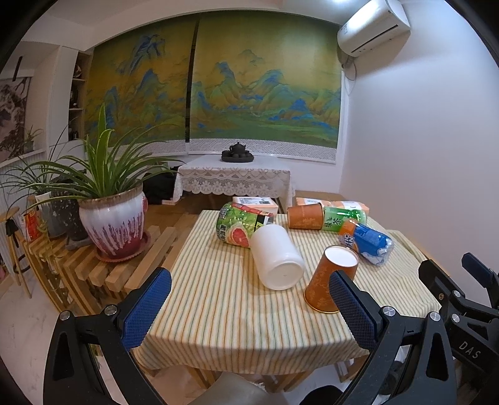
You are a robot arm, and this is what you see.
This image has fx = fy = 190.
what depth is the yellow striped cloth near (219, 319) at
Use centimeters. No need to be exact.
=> 23 cm, roughly.
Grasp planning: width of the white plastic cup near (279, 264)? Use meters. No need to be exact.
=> That'd be about 0.07 m.
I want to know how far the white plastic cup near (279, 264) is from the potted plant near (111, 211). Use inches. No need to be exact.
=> approx 12 in
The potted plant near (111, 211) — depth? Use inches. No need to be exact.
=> Somewhere near 11 in.
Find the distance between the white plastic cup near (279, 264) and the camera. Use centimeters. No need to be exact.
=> It's 26 cm away.
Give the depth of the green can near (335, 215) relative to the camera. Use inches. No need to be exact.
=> Around 18 in.
